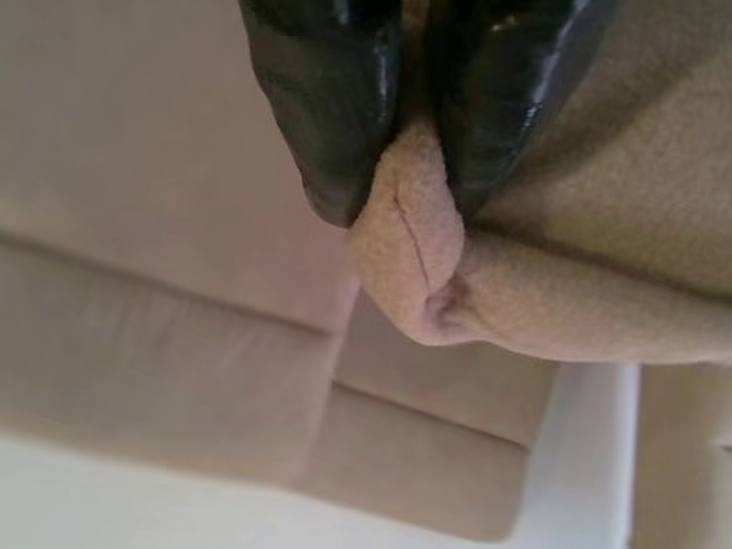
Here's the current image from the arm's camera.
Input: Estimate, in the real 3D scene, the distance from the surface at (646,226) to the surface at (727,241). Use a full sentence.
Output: The real-world distance between the surface at (646,226) and the surface at (727,241) is approximately 1.6 cm.
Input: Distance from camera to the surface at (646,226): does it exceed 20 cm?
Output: no
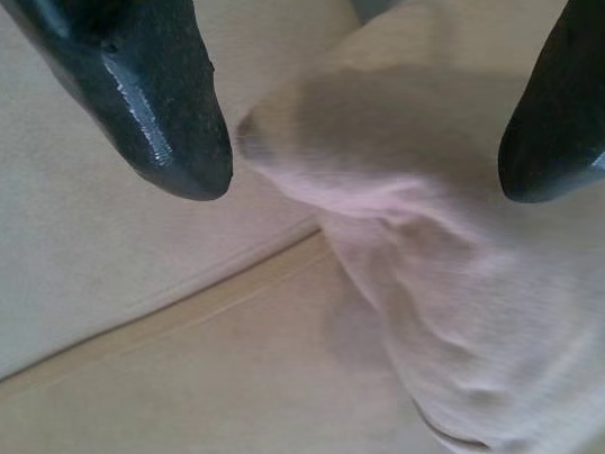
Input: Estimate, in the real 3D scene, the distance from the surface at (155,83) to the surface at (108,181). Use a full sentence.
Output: The real-world distance between the surface at (155,83) and the surface at (108,181) is approximately 20.9 cm.
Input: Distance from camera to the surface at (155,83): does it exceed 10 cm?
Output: no
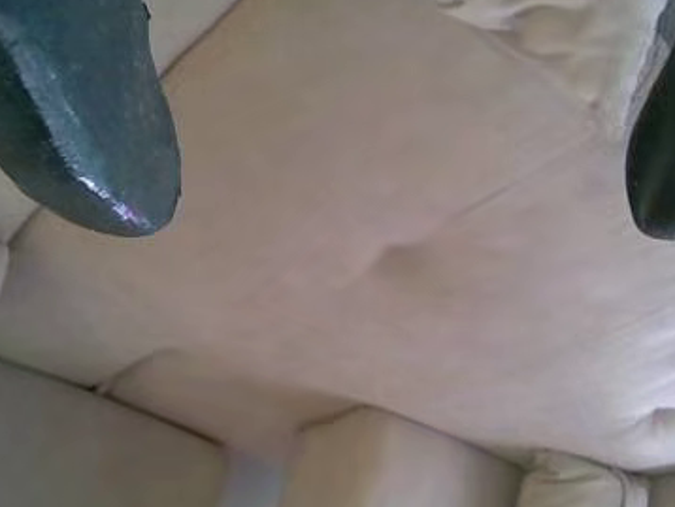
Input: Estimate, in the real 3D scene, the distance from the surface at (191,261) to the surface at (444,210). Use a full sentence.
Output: The real-world distance between the surface at (191,261) and the surface at (444,210) is approximately 29.7 cm.
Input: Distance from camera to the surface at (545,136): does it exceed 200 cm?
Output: no
